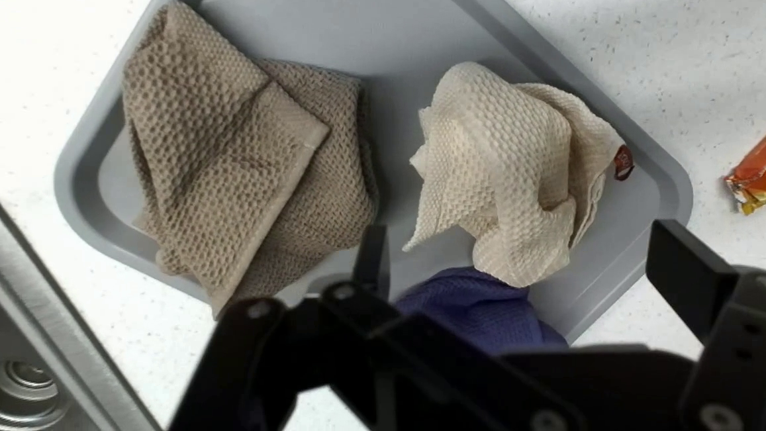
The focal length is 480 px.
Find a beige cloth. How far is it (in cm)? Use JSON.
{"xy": [509, 172], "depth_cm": 27.6}
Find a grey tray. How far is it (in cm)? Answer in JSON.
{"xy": [357, 14], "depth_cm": 31.5}
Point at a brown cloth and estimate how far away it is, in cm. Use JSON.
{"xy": [244, 172], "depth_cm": 29.2}
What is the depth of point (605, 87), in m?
0.36
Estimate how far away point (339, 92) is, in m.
0.30
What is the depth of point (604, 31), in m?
0.34
